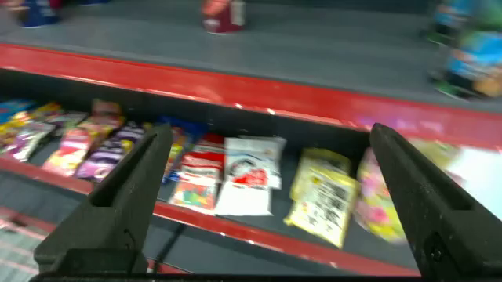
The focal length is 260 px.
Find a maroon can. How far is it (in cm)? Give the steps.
Location: (223, 12)
Edge pixels: (204, 16), (244, 16)
Size in pixels = 244 - 204 = 40 px
True size ≈ 6.5 cm
Depth = focal length × true size / size in pixels = 260 × 6.5 / 40 = 42.2 cm
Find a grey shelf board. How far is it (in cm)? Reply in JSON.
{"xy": [356, 50], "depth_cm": 38.2}
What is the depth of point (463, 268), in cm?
6.8
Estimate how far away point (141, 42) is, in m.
0.419
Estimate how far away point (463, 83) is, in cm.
27.6
